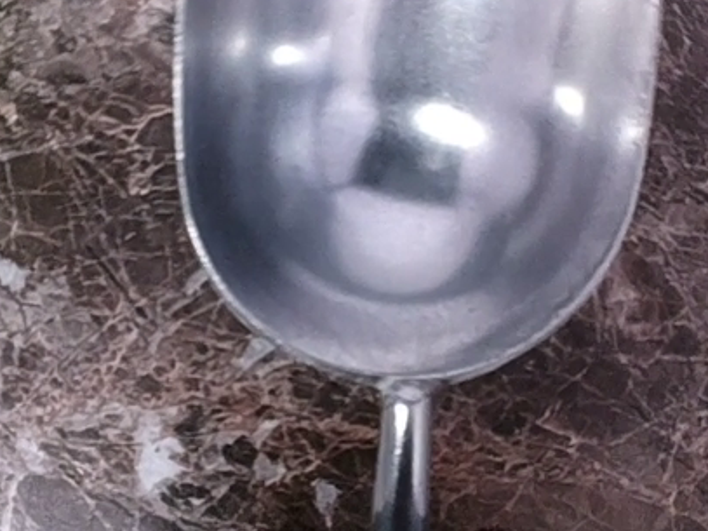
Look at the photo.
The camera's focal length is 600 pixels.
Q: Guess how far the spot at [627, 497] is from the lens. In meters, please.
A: 0.103 m
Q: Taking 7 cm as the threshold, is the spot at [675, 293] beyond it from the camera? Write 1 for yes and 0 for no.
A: 1
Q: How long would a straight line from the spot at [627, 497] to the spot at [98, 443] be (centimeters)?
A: 10.1 cm
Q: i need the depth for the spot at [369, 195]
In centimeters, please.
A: 9.1 cm
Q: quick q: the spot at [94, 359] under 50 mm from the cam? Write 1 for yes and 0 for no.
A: 0
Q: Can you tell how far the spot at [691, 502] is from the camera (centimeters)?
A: 10.4 cm
